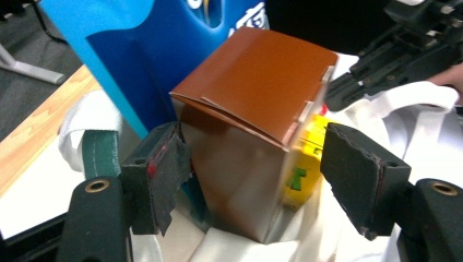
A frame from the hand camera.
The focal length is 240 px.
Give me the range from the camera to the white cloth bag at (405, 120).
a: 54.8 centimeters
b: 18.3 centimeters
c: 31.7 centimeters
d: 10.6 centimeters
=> c
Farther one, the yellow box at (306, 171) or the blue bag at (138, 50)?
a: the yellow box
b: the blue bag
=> a
